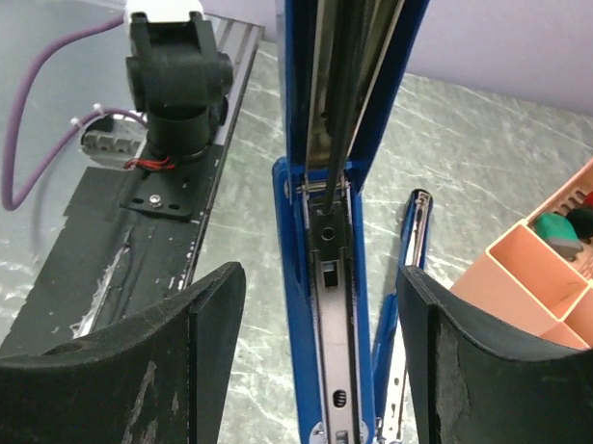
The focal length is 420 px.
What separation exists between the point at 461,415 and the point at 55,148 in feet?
1.592

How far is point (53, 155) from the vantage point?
450mm

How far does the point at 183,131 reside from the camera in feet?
1.419

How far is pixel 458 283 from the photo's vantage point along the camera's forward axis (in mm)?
400

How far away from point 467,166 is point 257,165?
28.5 cm

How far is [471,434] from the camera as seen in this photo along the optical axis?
67 millimetres

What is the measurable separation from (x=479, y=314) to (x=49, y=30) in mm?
663

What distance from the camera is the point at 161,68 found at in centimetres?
35.9

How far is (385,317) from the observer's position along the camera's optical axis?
39.5 cm

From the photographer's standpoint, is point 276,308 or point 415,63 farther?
point 415,63

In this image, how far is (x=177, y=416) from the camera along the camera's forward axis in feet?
0.290

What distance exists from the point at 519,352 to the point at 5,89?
1.946 ft

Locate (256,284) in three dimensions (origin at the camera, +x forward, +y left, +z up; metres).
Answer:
(0.404, 0.037, -0.060)

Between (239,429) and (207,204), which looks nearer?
(239,429)

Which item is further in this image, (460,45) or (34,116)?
(460,45)

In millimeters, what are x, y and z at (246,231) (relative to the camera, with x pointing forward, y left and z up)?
(439, 51, -10)

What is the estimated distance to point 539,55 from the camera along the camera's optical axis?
0.641 metres

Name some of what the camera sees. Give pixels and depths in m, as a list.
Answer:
- blue top cover (344, 79): 0.102 m
